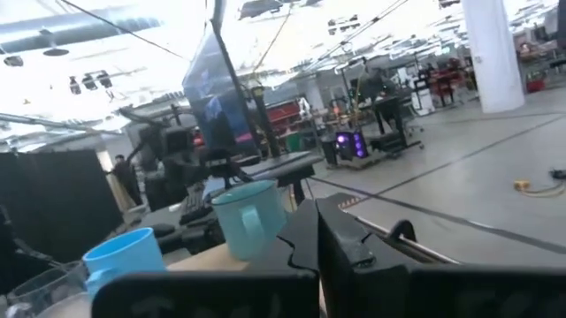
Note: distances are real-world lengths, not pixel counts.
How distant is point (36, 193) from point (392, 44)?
586.0cm

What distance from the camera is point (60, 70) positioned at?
13.420 feet

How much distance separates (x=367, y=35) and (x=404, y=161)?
2591 millimetres

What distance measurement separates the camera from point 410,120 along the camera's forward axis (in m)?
5.752

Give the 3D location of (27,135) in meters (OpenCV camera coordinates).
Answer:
(-3.784, -0.358, 4.186)

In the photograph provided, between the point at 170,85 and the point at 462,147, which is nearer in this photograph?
the point at 462,147

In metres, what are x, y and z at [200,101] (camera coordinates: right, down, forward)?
(-0.376, -0.264, 1.287)

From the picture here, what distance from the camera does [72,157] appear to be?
3.733 m

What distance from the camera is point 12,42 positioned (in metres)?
2.997

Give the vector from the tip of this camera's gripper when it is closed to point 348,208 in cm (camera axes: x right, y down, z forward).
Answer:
(70.1, 51.2, 304.2)

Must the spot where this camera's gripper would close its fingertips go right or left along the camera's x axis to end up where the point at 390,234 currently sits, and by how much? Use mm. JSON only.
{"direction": "right", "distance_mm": 220}

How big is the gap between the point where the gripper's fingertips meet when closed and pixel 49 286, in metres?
0.378

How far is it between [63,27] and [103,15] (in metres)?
0.436

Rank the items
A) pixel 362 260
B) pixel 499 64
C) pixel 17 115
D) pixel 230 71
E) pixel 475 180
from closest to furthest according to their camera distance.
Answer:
1. pixel 362 260
2. pixel 230 71
3. pixel 475 180
4. pixel 17 115
5. pixel 499 64

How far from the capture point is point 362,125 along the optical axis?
5.035 metres

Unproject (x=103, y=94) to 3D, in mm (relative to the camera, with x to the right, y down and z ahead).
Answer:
(-2719, -993, 4289)

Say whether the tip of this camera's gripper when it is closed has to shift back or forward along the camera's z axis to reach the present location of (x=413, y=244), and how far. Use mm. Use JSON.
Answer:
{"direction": "forward", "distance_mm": 470}

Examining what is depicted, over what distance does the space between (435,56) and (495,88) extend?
1.231 m

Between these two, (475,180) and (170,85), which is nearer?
(475,180)

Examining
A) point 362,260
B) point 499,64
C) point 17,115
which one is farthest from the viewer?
point 499,64

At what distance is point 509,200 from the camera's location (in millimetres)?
2320

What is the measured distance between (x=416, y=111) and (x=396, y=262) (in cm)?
620.1

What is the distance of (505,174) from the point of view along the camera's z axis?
277.8 centimetres

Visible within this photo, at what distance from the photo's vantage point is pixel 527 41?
5227mm

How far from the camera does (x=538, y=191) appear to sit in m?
2.305

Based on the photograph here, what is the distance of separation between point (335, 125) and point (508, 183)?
3.027 metres

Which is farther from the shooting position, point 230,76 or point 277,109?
point 277,109
